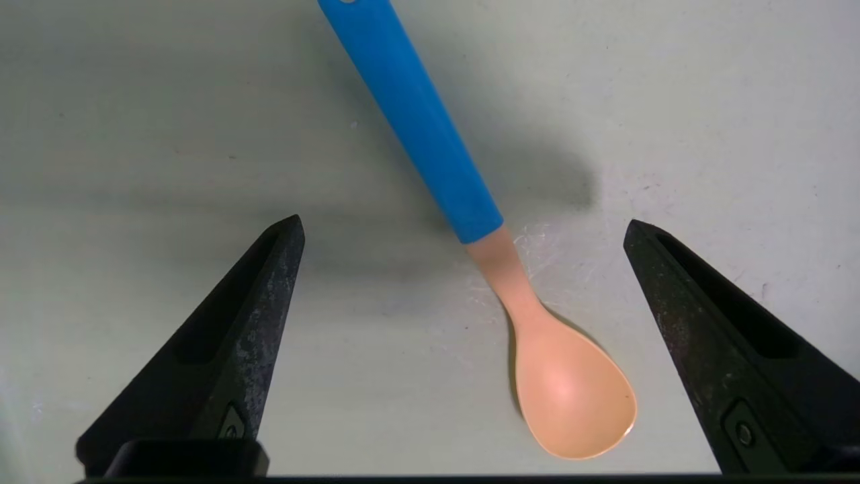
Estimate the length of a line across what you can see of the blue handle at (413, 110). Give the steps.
Actual size ≈ 1.3 cm
Edge pixels: (390, 124), (438, 96)
Size in pixels = √((438 − 390)² + (124 − 96)²) = 56 px
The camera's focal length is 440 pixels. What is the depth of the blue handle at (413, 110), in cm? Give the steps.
Depth = focal length × actual size / size in pixels = 440 × 1.3 / 56 = 10.2 cm
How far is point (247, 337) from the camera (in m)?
0.082
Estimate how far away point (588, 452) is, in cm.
16.4
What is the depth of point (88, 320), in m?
0.133
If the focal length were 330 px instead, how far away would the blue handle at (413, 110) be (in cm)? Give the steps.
Depth = focal length × actual size / size in pixels = 330 × 1.3 / 56 = 7.7 cm
